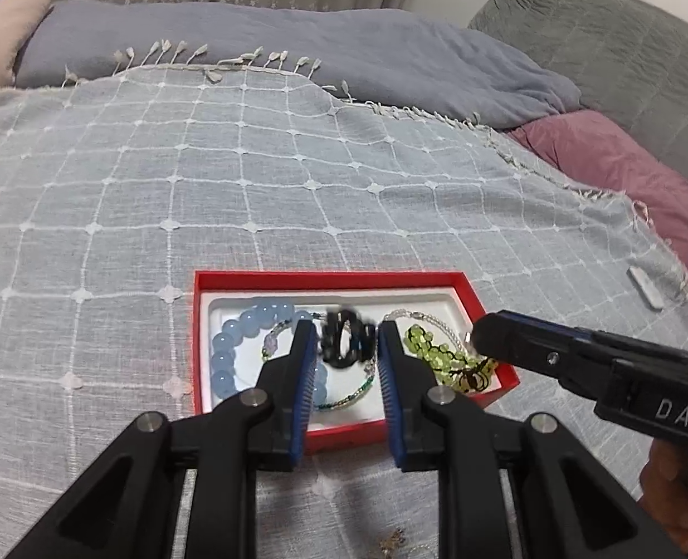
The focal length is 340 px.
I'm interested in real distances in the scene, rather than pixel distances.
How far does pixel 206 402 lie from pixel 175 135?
0.343 m

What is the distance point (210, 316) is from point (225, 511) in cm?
13.4

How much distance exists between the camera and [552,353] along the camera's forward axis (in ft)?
0.367

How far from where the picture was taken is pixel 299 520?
152 mm

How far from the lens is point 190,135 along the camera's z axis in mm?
361

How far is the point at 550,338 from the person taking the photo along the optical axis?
0.116 m

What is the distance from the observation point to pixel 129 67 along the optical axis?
411mm

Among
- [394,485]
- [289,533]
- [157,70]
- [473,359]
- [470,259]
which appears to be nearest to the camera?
[289,533]

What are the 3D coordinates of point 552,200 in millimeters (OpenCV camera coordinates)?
(346, -124, 484)

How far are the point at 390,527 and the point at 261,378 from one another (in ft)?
0.467

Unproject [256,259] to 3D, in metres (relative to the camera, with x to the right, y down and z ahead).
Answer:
(-0.068, -0.015, 0.262)

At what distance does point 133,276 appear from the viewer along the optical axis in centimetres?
21.8

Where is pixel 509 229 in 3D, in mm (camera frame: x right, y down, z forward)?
(213, -61, 403)

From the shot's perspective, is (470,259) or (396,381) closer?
(396,381)

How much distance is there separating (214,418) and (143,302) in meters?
0.173

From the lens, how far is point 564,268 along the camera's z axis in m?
0.388

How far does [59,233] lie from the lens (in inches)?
8.47

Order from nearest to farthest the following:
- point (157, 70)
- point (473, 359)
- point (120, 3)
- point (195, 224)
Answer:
point (473, 359) → point (195, 224) → point (157, 70) → point (120, 3)

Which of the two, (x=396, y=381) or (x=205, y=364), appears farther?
(x=205, y=364)

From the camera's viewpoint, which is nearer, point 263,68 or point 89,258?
point 89,258

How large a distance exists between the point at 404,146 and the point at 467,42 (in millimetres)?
829

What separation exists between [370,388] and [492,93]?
0.875 metres

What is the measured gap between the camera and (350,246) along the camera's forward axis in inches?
11.99
